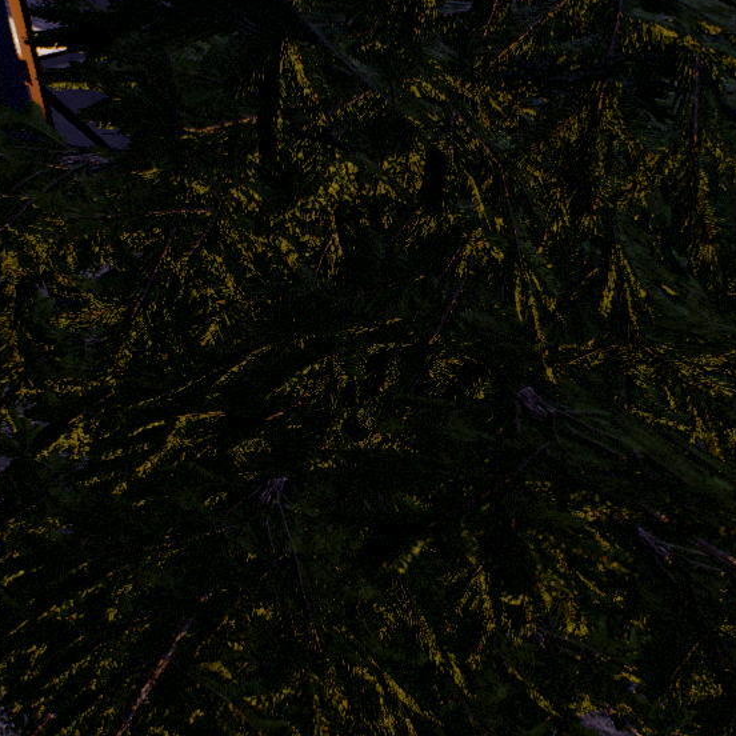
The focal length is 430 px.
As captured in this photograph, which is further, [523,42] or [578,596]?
[578,596]

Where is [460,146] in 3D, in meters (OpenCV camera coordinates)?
(0.20, -0.49, 0.96)

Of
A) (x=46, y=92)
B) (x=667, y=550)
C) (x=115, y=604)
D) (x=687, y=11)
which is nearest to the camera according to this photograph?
(x=115, y=604)

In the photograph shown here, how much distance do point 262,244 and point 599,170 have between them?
35.4 inches

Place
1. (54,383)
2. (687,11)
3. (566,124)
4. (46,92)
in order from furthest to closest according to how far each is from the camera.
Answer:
(46,92)
(54,383)
(687,11)
(566,124)

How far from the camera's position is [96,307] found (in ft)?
3.18

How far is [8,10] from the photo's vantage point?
4948 mm

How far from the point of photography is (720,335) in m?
1.24

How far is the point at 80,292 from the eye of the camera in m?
0.96

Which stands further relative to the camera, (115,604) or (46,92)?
(46,92)

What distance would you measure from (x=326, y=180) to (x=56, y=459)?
8.22ft

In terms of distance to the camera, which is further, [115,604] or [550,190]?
[550,190]

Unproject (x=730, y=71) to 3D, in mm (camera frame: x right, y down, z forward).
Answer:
(1279, -1052, 1571)

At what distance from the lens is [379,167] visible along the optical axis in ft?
4.66

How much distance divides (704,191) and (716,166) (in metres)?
0.07

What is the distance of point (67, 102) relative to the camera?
641 centimetres

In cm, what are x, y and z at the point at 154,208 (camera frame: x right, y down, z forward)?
(-57, -42, 112)

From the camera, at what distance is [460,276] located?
1.31 metres

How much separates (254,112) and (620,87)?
3.48ft

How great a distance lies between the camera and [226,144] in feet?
4.49

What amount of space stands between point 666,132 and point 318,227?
36.0 inches

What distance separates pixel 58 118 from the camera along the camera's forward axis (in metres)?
6.61

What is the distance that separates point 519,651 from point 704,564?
822 mm
